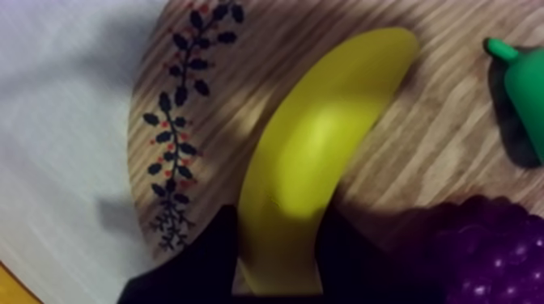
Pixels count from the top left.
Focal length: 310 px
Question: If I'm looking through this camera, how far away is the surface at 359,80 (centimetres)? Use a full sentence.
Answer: The depth of the surface at 359,80 is 10.1 centimetres.

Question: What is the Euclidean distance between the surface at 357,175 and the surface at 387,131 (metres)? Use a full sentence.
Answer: The 3D distance between the surface at 357,175 and the surface at 387,131 comes to 0.026 metres.

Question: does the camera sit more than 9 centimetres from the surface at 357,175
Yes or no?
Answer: yes

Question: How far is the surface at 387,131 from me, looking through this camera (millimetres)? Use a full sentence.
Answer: In camera coordinates, the surface at 387,131 has a depth of 140 millimetres.

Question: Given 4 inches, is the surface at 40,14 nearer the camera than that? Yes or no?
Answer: no

